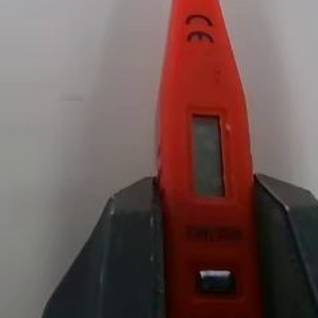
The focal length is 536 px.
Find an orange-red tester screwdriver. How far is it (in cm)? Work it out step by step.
Location: (202, 166)
Opposite edges: (158, 163), (251, 159)
Span in the image = √((251 − 158)² + (163 − 159)²) = 93 px
Actual span ≈ 1.5 cm
Depth = focal length × actual span ÷ span in the image = 536 × 1.5 ÷ 93 = 8.6 cm
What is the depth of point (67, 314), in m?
0.06
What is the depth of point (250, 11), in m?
0.13
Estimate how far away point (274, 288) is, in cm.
7.5
